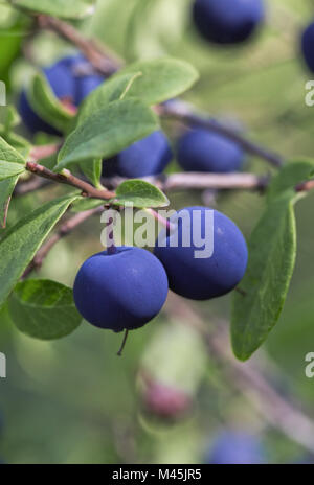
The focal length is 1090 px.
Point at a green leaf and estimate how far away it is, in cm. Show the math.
Position in the image: (265, 277)
Edges: (242, 359), (288, 191)
Span in pixels = sqrt((288 - 242)**2 + (359 - 191)**2) = 174 px
Physical span ~ 1.9 cm
Depth = focal length * physical span / span in pixels = 1090 * 1.9 / 174 = 11.9 cm
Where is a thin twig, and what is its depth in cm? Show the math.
Position in the image: (199, 181)
Edges: (103, 181), (268, 181)
Span in pixels = 268 - 103 = 165 px
Physical span ~ 2.1 cm
Depth = focal length * physical span / span in pixels = 1090 * 2.1 / 165 = 13.9 cm
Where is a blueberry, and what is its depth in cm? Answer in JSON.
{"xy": [120, 289], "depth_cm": 10.8}
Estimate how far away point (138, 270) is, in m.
0.11
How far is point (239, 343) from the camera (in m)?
0.12
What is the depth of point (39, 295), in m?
0.12
